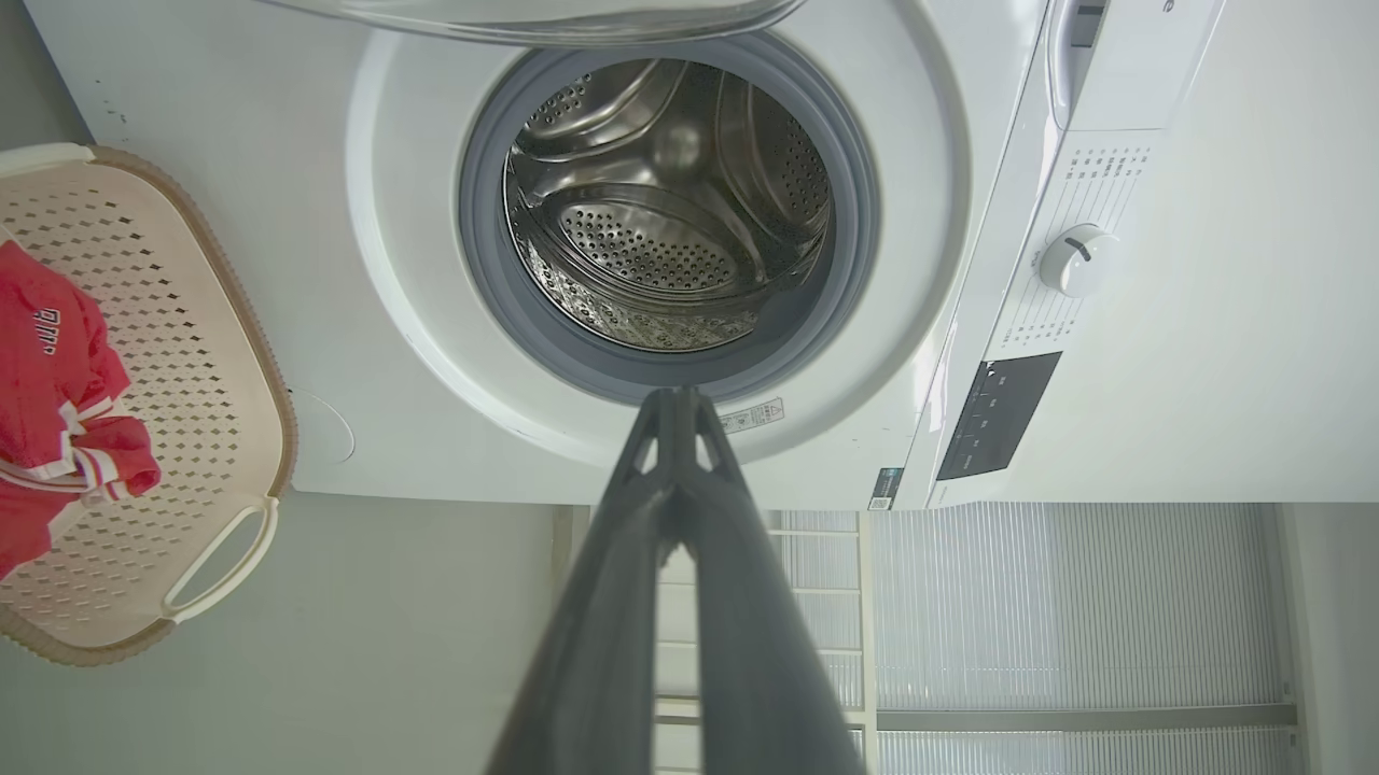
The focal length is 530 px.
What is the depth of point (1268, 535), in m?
1.402
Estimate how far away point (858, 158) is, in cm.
39.7
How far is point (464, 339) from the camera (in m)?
0.505
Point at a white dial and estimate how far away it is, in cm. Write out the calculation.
Location: (1080, 256)
Edges: (1062, 293), (1095, 227)
Apparent size = √((1095 − 1062)² + (293 − 227)²) = 74 px
Real size ≈ 5.6 cm
Distance = focal length × real size / apparent size = 530 × 5.6 / 74 = 40.1 cm
